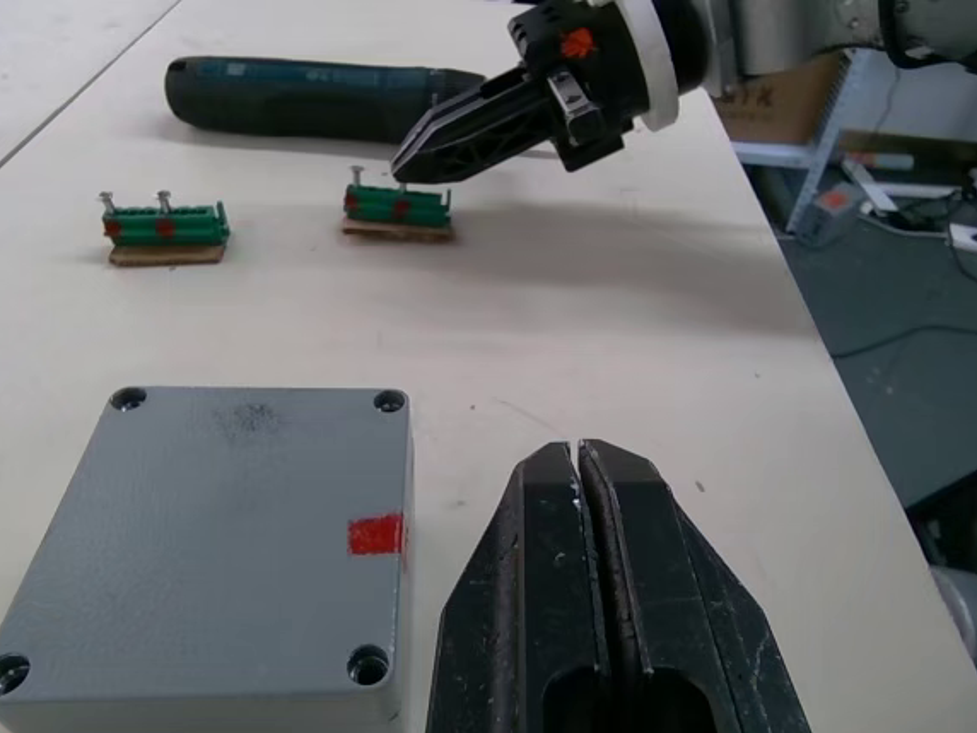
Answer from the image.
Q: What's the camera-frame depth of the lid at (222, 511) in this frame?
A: 13.9 centimetres.
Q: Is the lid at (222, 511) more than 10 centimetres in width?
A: no
